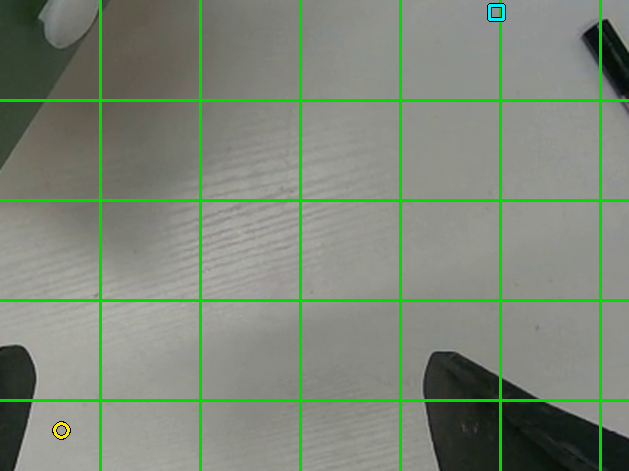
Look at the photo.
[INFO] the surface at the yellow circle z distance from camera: 13.3 inches
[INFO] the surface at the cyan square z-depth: 14.4 inches
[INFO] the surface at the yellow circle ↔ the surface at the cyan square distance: 12.4 inches
